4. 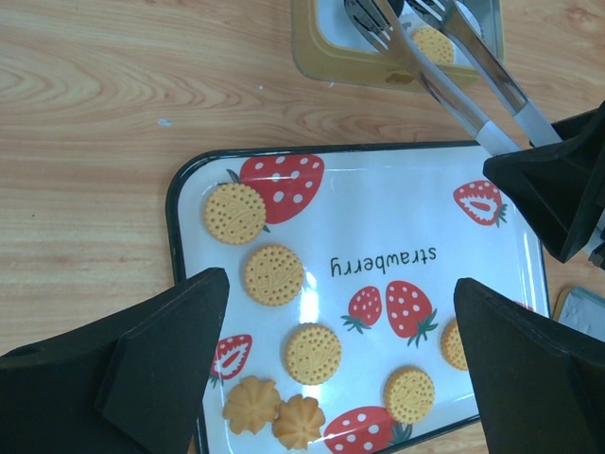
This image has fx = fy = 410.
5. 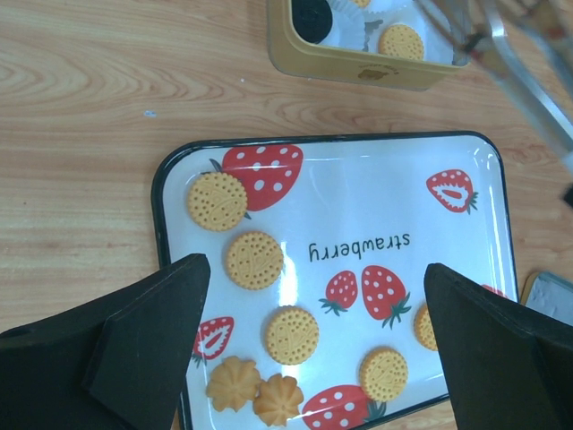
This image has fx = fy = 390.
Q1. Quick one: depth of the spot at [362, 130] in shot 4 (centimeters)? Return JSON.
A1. {"answer_cm": 37}

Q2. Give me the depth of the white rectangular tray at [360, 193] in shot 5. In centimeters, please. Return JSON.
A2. {"answer_cm": 37}

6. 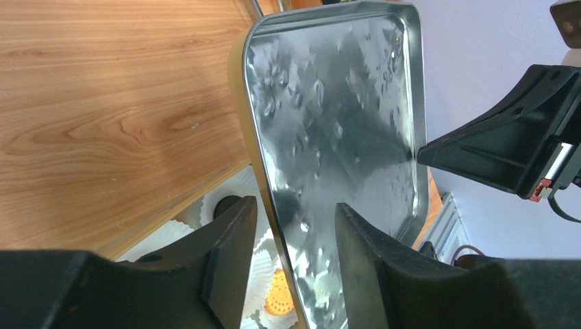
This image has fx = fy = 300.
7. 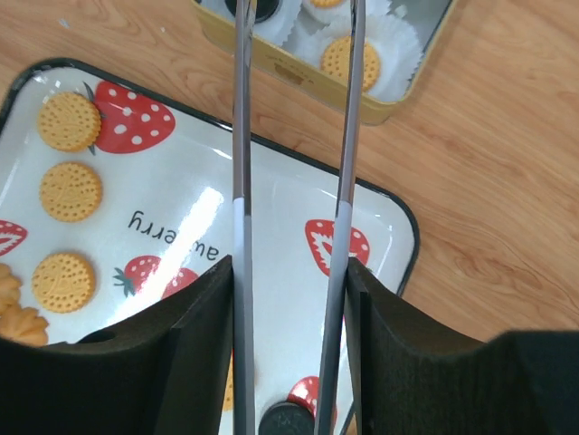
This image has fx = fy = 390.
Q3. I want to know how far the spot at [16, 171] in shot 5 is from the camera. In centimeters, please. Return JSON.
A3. {"answer_cm": 29}

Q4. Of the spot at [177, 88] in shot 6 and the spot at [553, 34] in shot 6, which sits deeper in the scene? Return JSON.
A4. {"answer": "spot at [553, 34] in shot 6"}

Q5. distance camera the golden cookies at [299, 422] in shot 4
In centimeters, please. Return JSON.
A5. {"answer_cm": 33}

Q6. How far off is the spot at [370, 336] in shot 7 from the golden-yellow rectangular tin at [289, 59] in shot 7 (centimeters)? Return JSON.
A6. {"answer_cm": 24}

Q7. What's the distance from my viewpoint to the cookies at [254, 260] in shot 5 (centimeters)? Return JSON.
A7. {"answer_cm": 33}

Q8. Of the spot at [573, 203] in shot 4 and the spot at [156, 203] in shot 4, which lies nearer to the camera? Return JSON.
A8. {"answer": "spot at [573, 203] in shot 4"}

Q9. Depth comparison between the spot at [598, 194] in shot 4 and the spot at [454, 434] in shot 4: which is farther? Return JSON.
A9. {"answer": "spot at [454, 434] in shot 4"}

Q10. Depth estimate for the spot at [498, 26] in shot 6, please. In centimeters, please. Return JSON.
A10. {"answer_cm": 59}

